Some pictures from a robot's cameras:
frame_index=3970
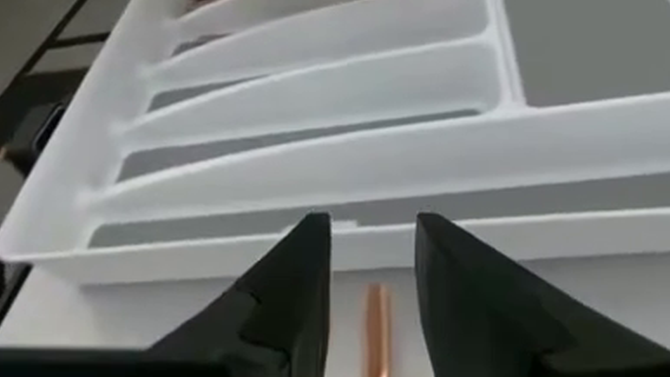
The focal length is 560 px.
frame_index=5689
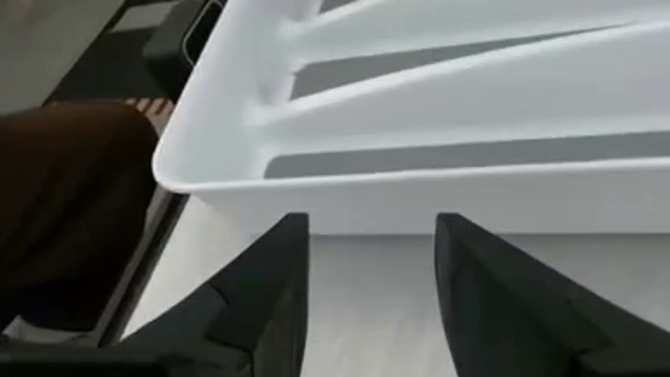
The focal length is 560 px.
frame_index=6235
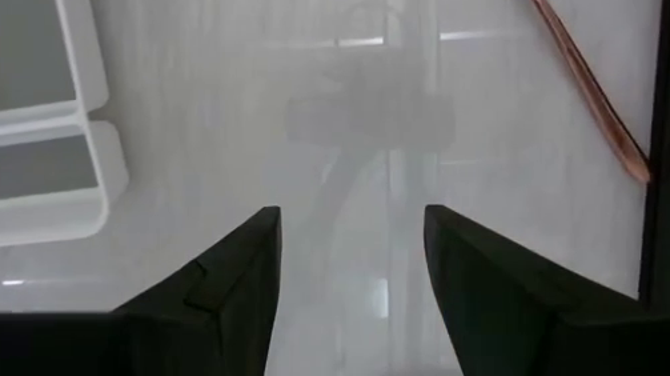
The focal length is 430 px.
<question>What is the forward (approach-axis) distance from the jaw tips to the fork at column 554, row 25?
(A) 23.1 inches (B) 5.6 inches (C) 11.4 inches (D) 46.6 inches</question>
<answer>B</answer>
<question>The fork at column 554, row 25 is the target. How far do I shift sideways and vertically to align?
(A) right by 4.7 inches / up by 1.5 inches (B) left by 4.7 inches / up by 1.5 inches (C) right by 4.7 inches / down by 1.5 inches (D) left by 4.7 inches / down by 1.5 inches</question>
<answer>A</answer>
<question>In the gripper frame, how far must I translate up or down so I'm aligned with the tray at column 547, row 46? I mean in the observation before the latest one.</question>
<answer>up by 0.7 inches</answer>
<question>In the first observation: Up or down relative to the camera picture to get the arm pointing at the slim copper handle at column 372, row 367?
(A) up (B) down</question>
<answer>B</answer>
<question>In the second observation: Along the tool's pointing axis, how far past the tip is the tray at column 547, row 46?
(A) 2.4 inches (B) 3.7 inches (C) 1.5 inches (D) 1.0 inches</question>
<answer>B</answer>
